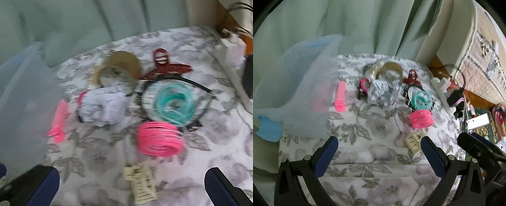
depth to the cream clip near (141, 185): 0.227m
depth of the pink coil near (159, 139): 0.230m
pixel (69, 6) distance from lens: 0.439m
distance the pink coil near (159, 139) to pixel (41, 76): 0.314m
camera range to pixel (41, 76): 0.383m
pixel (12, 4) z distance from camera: 0.418m
